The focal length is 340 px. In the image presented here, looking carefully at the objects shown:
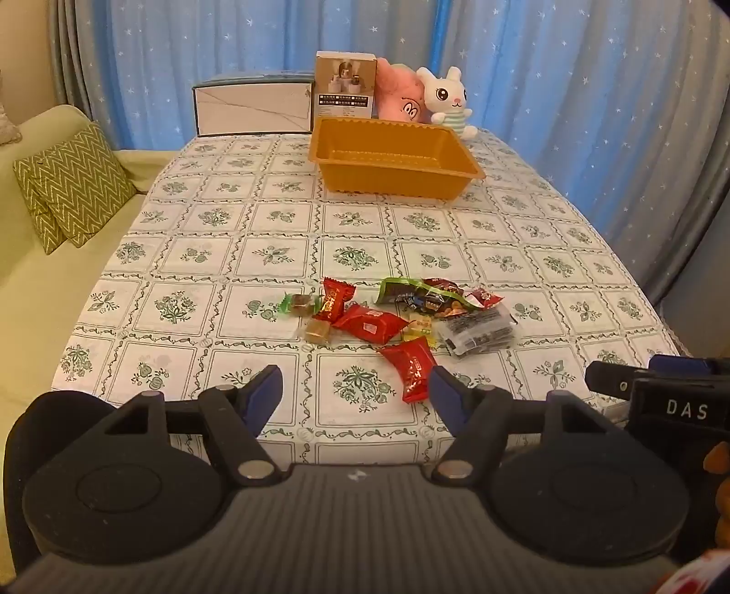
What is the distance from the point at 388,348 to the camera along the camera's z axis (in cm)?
30.5

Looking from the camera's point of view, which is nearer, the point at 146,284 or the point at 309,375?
the point at 309,375

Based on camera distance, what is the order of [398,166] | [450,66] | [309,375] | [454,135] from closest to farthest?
[309,375] < [398,166] < [454,135] < [450,66]

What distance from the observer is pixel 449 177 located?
0.488 metres

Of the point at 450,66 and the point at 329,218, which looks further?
the point at 450,66

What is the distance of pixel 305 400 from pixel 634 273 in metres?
1.407

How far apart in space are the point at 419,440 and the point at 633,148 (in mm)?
1255

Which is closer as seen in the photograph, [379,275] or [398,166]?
[379,275]

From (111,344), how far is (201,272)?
0.140m

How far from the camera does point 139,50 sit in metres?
0.853

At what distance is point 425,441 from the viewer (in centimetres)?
25.9

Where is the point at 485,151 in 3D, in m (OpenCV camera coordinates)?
(0.313, -0.335, 0.738)

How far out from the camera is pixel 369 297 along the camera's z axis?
0.373 m

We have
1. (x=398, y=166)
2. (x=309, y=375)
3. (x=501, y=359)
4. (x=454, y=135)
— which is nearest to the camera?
(x=309, y=375)

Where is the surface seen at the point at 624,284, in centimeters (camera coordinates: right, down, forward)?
(43.5, -0.7, 42.7)

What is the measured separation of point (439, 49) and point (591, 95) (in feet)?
1.620

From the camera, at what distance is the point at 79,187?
857 millimetres

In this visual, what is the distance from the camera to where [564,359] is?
325 mm

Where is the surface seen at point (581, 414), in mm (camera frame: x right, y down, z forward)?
(59, 33, 71)

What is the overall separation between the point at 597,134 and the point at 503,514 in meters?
1.200

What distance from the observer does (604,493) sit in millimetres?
43

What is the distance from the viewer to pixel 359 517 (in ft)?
0.159

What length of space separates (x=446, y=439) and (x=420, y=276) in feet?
0.661
